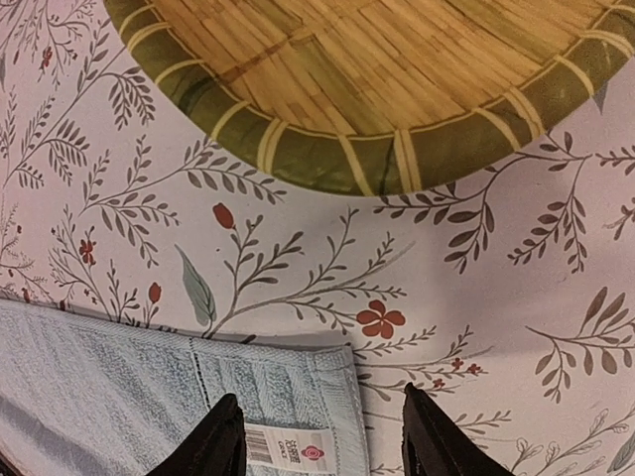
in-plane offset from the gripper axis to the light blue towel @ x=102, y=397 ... 132 mm left and 69 mm down
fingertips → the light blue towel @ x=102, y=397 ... 154 mm
